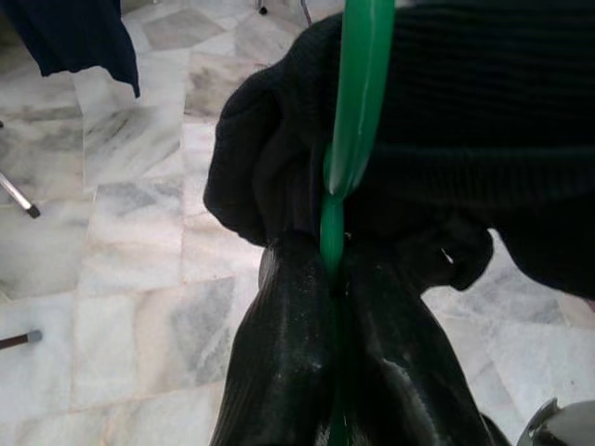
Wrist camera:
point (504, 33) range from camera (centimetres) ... 6.0
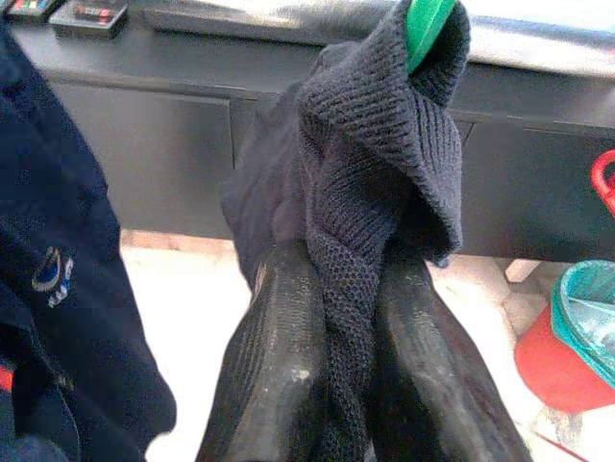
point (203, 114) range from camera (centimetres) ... 56.8
